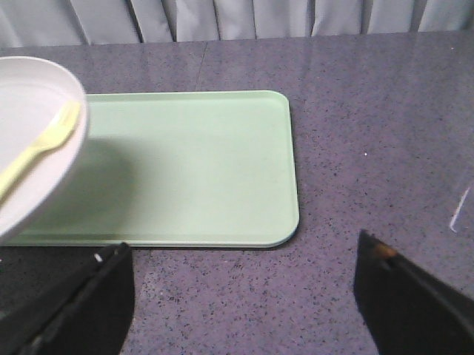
Prompt: Is the yellow fork positioned to the left or right of the gripper in this frame?
Response: Left

Prompt: tcp to the yellow fork along the approach axis, how far
I need it in centimeters.
Response: 21.9 centimetres

Prompt: Would the gripper still be short of the green tray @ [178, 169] after advancing 50 centimetres in the direction it points?
Response: No

Prompt: can u tell if the green tray is left or right of gripper
Response: Left

